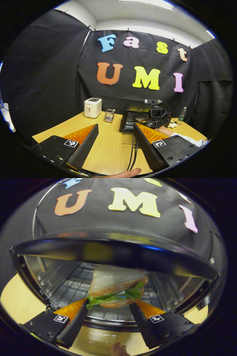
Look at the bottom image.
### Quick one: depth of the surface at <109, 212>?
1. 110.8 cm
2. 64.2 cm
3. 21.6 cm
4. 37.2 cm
4

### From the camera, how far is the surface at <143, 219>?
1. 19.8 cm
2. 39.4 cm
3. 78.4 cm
2

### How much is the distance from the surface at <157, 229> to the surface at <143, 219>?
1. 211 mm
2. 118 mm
2

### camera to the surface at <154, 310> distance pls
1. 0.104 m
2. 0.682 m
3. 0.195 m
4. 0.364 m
1

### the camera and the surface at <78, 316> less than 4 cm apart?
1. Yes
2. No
2

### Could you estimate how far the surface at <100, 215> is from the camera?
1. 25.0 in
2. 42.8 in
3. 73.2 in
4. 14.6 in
4

